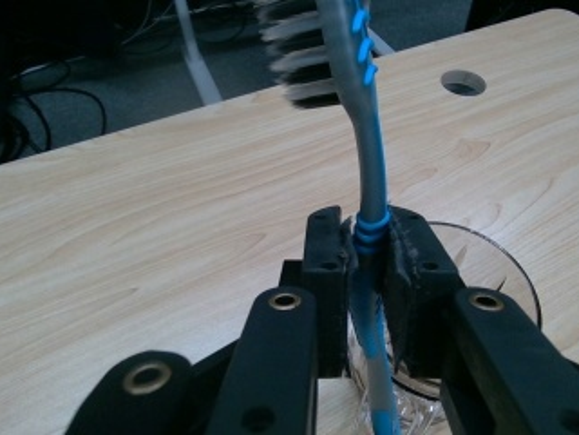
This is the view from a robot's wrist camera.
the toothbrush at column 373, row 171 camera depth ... 0.09 m
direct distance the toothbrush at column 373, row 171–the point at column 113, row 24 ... 1.72 m
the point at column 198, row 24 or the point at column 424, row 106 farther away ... The point at column 198, row 24
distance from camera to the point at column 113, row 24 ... 1.51 m
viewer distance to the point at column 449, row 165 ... 0.34 m
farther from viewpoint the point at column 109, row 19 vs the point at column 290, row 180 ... The point at column 109, row 19
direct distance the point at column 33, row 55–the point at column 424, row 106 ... 1.74 m
